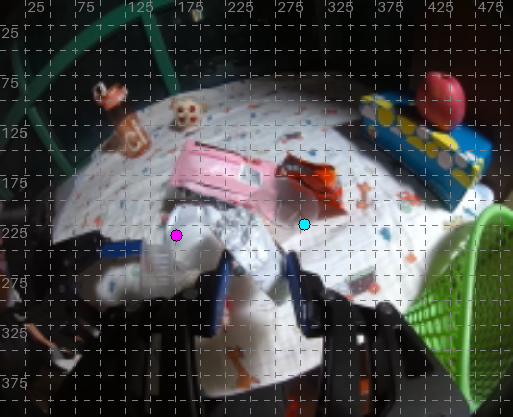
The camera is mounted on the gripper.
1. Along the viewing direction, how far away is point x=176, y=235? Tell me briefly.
The depth is 0.193 m.
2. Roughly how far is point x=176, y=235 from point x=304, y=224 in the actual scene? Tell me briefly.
Straight line: 0.134 m.
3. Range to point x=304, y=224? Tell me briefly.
Roughly 0.205 m.
